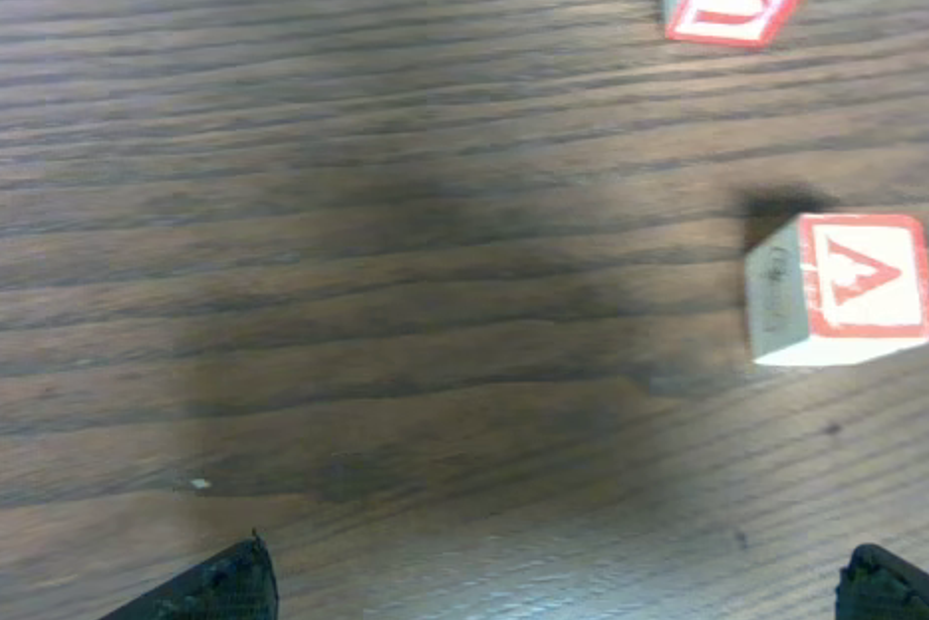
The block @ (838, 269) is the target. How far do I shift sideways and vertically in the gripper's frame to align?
Right 63 mm; up 25 mm.
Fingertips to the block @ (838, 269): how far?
95 mm.
